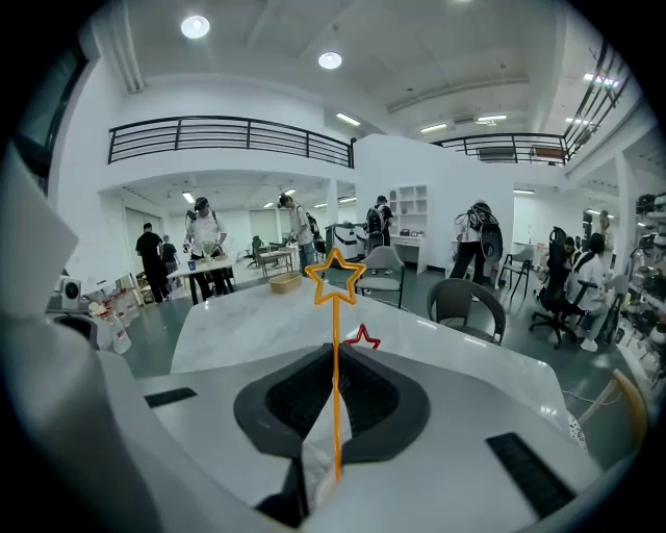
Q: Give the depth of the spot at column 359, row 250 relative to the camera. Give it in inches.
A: Around 153.5 inches.
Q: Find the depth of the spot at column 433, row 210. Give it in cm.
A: Somewhere near 289.5 centimeters.
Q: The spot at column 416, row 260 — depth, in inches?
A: The camera is 136.1 inches from the spot at column 416, row 260.
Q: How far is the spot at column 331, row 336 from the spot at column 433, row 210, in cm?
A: Around 352.6 centimeters, point to point.
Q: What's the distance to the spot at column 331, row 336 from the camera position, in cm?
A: Roughly 41.8 centimeters from the viewpoint.
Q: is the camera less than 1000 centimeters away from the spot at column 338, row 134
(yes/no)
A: yes
